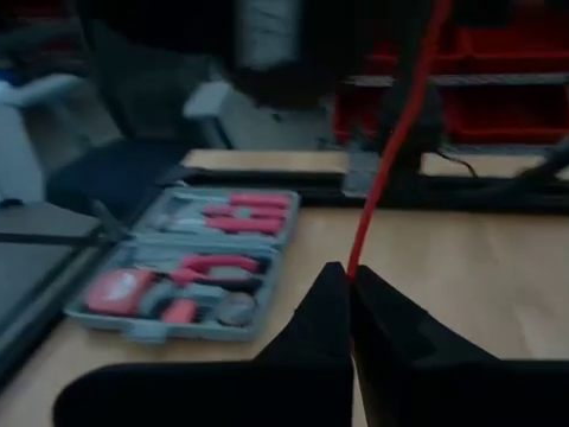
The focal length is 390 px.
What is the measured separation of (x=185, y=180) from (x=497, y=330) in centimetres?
48.8

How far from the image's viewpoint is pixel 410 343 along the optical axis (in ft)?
0.203

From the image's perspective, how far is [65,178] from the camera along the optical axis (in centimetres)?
128.5

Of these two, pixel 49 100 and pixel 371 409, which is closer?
pixel 371 409

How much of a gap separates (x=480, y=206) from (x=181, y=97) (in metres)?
1.196

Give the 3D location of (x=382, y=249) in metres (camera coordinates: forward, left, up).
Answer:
(0.475, -0.124, -0.046)

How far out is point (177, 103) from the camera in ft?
4.756

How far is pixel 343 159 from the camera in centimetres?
67.6

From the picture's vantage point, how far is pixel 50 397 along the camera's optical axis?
0.354 m

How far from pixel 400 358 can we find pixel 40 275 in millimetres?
1967

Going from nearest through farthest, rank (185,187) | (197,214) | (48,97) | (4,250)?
(197,214) < (185,187) < (48,97) < (4,250)

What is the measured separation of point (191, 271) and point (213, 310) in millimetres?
64

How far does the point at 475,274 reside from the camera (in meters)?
0.421

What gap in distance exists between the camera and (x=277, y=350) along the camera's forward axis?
6.1 cm

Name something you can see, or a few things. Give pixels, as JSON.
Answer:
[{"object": "cord", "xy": [355, 263]}]

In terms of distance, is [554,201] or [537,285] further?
[554,201]

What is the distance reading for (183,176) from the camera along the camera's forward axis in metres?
0.639

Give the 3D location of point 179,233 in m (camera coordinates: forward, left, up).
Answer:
(0.515, 0.136, -0.026)
